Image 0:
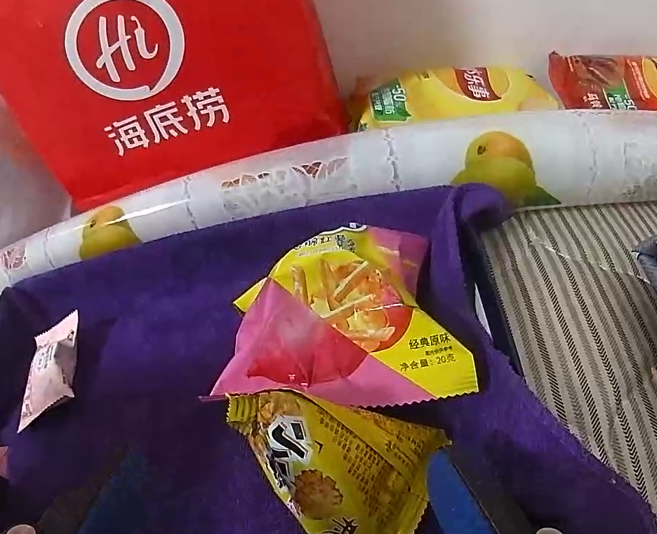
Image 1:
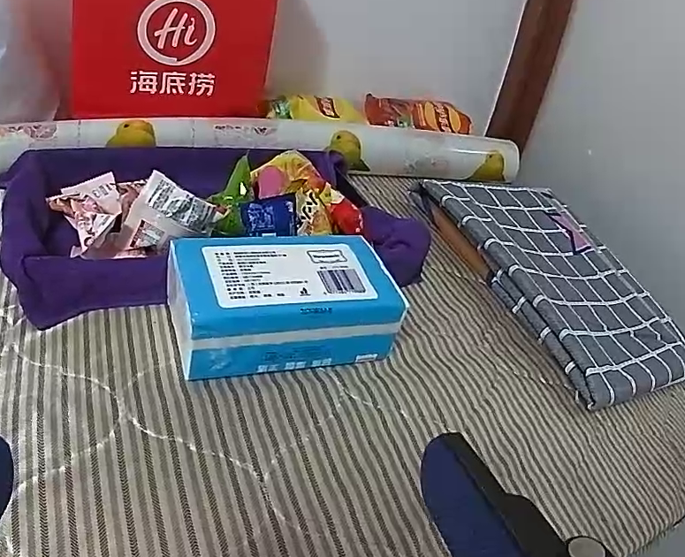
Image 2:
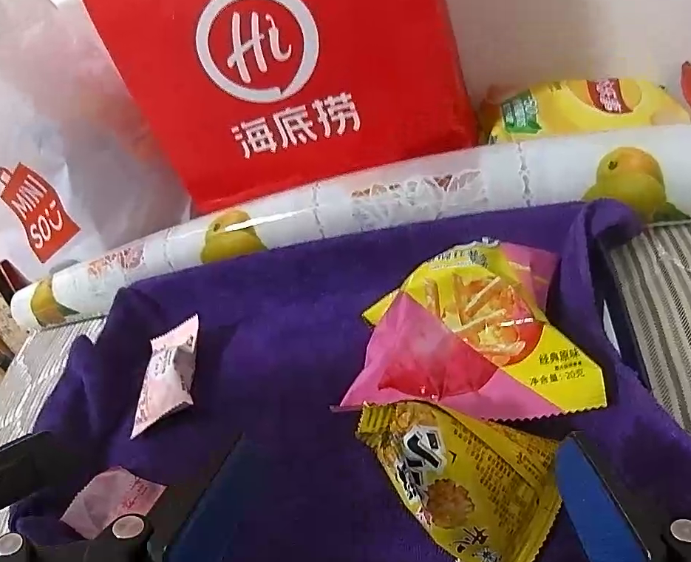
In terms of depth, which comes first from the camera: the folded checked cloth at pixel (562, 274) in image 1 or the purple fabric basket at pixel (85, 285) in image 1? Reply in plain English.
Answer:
Looks like the purple fabric basket.
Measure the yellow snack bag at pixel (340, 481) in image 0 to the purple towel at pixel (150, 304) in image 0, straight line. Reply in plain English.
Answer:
Straight line: 189 mm.
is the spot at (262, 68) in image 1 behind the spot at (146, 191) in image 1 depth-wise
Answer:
Yes.
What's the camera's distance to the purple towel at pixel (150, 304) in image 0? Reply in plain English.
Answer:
Roughly 262 mm from the viewpoint.
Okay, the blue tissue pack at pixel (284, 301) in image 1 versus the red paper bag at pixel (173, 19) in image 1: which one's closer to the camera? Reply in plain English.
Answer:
The closer one is the blue tissue pack.
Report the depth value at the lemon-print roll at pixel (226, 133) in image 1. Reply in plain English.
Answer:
570 mm.
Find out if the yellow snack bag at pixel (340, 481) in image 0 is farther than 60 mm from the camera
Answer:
Yes.
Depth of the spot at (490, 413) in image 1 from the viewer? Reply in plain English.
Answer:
Estimated at 397 mm.
